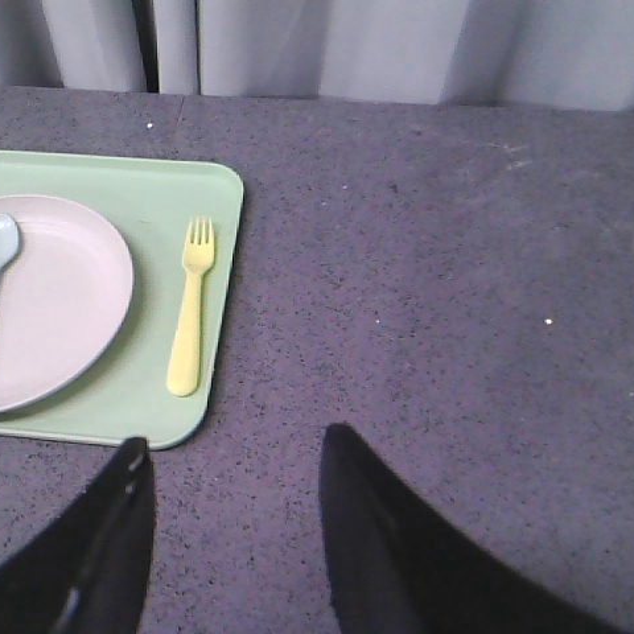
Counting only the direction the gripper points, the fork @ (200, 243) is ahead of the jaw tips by 40.8 centimeters.
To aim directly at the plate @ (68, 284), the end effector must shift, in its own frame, down.
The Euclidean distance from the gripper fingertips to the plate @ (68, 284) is 41.3 centimeters.
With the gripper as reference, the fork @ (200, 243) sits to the left.
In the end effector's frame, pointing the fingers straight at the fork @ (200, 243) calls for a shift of 3.2 centimeters left and 6.9 centimeters down.
